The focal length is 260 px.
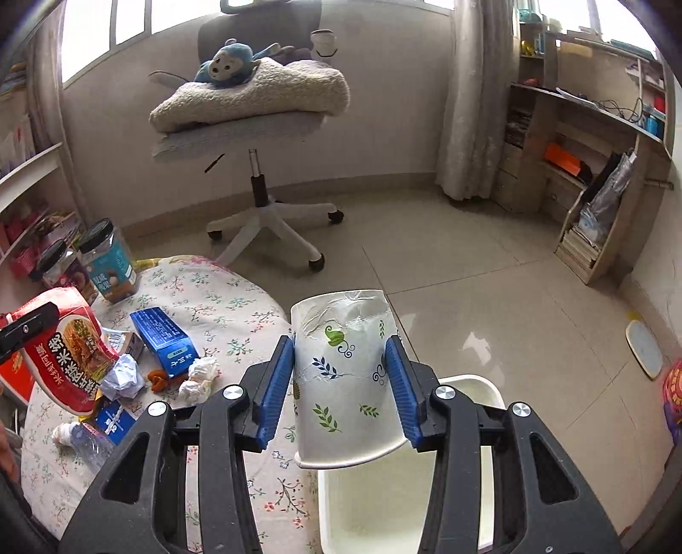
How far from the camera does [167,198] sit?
1114 millimetres

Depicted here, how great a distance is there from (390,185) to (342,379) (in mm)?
1386

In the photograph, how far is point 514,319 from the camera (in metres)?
0.678

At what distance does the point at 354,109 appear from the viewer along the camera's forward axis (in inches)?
42.45

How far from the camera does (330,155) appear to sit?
47.82 inches

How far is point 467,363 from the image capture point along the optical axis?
591mm

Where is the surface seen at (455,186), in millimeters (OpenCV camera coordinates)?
(558, -450, 1151)

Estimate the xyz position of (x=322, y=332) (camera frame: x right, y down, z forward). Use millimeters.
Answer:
(-9, 25, 120)

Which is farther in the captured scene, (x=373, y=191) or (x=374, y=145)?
(x=373, y=191)

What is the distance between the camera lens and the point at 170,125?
19.89 inches

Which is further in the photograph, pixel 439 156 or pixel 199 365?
pixel 439 156

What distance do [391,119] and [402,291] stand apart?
914 millimetres

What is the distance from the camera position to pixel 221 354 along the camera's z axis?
0.332 metres

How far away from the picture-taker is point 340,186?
131.6 centimetres

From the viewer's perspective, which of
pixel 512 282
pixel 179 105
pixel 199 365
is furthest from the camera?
pixel 512 282

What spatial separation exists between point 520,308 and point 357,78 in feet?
3.890

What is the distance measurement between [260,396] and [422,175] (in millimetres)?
1492

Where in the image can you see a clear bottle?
(81, 439)

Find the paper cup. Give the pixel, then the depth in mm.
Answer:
(345,375), 112 mm
